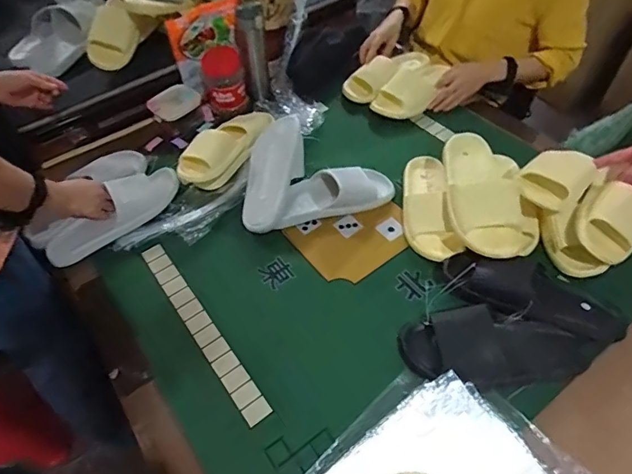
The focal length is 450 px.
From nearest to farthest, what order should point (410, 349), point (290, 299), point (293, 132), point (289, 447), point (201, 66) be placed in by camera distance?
point (289, 447) → point (410, 349) → point (290, 299) → point (293, 132) → point (201, 66)

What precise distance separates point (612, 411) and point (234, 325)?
55.5 centimetres

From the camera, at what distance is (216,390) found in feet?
2.189

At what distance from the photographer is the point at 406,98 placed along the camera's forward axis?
1001 mm

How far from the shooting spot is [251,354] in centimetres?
70.5

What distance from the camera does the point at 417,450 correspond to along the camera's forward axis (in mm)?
592

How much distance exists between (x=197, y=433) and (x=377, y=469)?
0.265 metres

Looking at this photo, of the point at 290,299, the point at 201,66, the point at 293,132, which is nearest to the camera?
the point at 290,299

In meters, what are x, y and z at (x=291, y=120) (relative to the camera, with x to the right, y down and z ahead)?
(-0.050, -0.235, 0.900)

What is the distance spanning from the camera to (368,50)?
109.2 centimetres

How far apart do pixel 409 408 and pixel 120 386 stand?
44.2cm

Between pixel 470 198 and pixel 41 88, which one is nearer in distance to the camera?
pixel 470 198

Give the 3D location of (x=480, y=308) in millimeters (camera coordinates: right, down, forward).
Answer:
(244, 107, 681)

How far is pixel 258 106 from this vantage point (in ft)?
3.332

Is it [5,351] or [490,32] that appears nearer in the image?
[5,351]

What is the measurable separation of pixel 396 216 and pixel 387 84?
35.4cm

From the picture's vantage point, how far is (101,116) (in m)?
0.973

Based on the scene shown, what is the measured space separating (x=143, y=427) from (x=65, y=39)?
0.908 meters

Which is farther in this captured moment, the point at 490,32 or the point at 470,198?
the point at 490,32

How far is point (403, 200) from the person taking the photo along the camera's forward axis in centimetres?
84.8

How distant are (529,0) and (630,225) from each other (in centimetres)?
56.7

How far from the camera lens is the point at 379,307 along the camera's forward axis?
0.740m

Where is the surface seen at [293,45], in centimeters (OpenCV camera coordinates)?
(-5.9, -49.3, 115.1)
